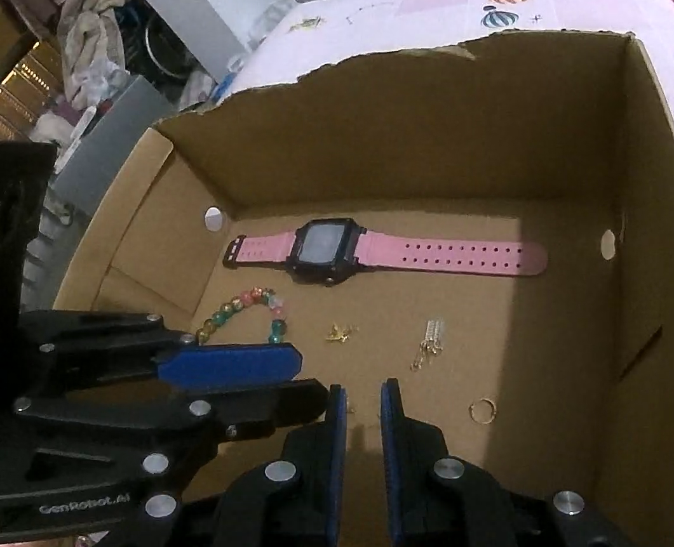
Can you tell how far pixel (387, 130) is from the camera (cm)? 20 cm
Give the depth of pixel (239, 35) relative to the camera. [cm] 147 cm
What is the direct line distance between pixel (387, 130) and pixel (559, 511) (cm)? 19 cm
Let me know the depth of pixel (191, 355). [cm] 15 cm
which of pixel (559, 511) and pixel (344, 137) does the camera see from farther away pixel (344, 137)
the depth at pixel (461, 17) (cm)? 35 cm
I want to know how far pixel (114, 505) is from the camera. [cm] 7 cm
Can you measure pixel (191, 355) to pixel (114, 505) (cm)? 8 cm
